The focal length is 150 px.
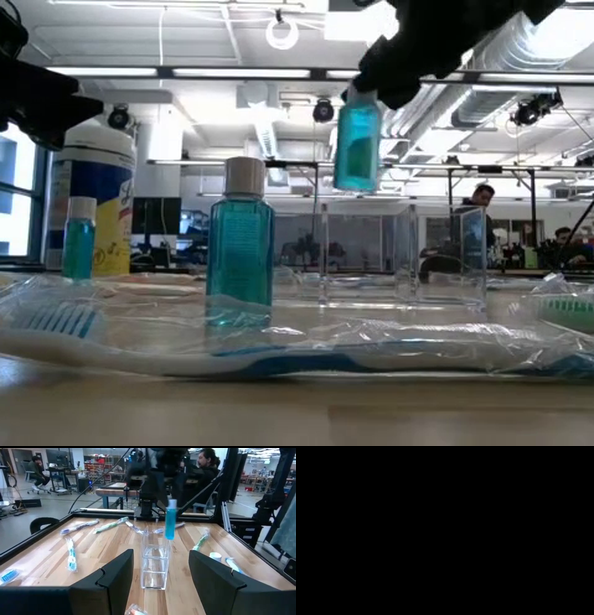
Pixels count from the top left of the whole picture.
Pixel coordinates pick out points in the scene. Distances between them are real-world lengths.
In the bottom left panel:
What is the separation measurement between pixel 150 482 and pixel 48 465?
18.388 feet

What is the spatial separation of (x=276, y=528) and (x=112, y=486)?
281.5 centimetres

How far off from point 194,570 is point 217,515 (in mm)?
739

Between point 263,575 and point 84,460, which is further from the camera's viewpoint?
point 84,460

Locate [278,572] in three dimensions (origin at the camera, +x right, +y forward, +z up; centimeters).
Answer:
(35.2, 40.2, -10.7)

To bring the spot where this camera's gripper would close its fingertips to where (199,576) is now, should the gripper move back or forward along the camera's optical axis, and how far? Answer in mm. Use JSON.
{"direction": "back", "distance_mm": 19}

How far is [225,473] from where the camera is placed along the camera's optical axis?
682mm

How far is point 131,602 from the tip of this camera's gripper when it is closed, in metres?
0.22

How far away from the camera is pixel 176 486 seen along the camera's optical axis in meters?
0.34

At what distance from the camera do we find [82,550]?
46.5 centimetres

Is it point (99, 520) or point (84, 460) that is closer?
point (99, 520)

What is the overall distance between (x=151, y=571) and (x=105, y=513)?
51.7 cm

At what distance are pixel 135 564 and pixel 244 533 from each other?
0.66 metres

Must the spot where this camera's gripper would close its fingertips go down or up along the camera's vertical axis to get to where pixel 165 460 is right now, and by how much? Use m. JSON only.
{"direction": "up", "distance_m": 0.187}

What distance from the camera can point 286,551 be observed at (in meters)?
2.26

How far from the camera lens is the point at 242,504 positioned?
4.45 metres

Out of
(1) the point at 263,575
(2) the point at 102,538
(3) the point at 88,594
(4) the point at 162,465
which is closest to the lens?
(3) the point at 88,594

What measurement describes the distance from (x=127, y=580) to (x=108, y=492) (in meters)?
1.88

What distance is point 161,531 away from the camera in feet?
2.10

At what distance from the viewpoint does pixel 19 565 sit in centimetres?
37.8

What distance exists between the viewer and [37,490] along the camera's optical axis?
4.80 metres

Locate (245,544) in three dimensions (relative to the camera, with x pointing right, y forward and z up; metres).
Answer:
(0.359, 0.550, -0.043)

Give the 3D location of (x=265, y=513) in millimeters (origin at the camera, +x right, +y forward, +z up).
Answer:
(596, 757, 99)

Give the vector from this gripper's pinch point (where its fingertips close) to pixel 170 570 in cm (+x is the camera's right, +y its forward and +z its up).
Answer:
(4.8, 28.7, -7.9)

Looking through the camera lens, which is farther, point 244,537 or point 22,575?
point 244,537

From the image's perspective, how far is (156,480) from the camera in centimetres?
33.4

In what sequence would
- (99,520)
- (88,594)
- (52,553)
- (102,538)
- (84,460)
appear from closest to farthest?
(88,594) < (52,553) < (102,538) < (99,520) < (84,460)
